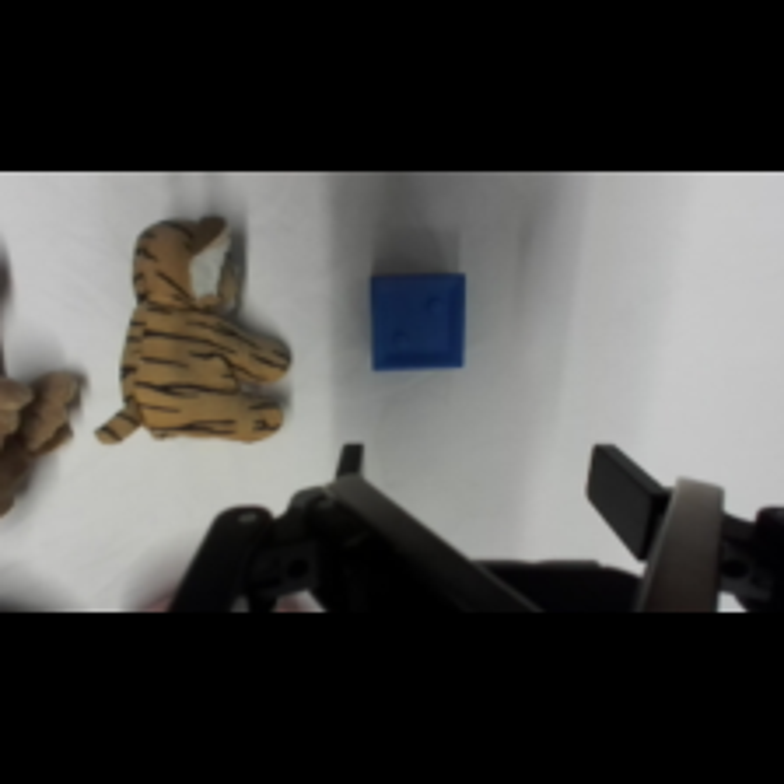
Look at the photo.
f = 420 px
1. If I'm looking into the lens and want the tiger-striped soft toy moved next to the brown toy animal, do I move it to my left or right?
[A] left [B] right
[B] right
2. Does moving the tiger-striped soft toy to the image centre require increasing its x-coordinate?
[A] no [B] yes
[B] yes
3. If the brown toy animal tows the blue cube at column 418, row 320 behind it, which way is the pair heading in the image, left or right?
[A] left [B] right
[A] left
